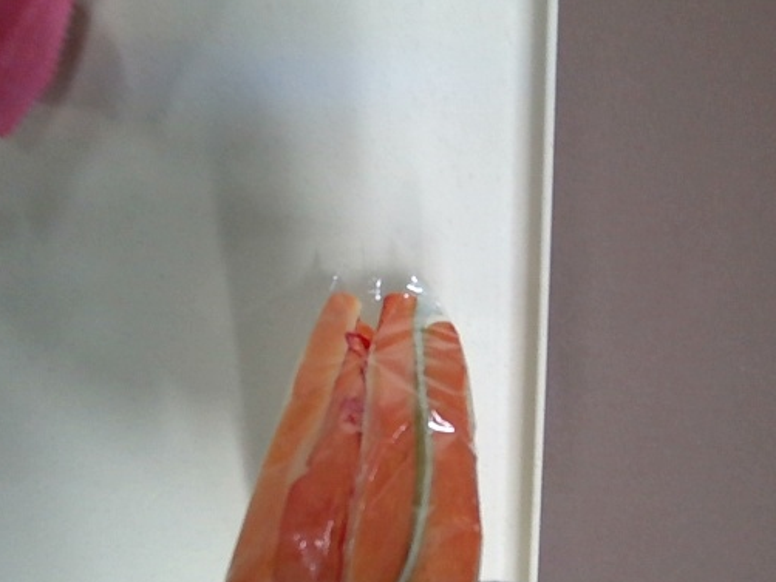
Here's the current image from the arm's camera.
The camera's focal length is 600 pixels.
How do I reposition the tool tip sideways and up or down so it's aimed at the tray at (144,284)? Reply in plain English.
To center the tray at (144,284) on the tool axis, the gripper moves 7.9cm left and 6.8cm up.
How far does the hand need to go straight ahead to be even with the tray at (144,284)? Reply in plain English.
The approach-axis offset between the TCP and the tray at (144,284) is 5.1cm.
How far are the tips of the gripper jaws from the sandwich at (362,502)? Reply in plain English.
Distance from the claw tips to the sandwich at (362,502) is estimated at 5.3cm.
